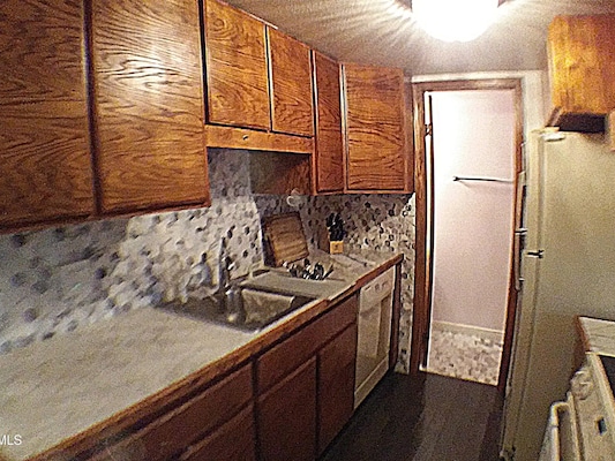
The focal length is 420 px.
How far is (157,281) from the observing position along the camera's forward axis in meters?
1.83

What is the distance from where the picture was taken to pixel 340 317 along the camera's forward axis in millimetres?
2054

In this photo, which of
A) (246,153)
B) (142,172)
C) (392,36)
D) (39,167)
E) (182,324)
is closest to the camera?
(39,167)

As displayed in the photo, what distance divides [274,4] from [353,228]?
177 centimetres

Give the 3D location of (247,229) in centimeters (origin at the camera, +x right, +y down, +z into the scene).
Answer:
(-34, 0, 235)

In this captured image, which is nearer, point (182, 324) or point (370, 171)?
point (182, 324)

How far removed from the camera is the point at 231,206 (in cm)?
222

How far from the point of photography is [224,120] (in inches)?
61.2

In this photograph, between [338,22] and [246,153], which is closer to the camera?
[338,22]

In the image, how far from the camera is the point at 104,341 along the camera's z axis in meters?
1.44

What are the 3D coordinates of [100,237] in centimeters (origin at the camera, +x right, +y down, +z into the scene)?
(-78, 3, 159)

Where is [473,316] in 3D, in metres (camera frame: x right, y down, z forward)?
(1.49, 0.77, 3.70)

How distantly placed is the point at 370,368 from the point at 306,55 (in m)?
1.83

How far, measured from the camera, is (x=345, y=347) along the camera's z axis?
7.01 ft

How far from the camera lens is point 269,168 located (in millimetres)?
2328

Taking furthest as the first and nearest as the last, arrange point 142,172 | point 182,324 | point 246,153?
point 246,153 > point 182,324 > point 142,172

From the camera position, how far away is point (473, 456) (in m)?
2.11

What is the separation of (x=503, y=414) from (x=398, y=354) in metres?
0.83

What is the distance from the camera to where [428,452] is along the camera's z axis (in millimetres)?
2147

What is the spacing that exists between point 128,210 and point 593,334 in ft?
5.58

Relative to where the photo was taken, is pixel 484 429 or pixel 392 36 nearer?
pixel 392 36

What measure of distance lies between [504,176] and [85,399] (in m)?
3.34

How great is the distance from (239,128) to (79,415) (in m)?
1.09
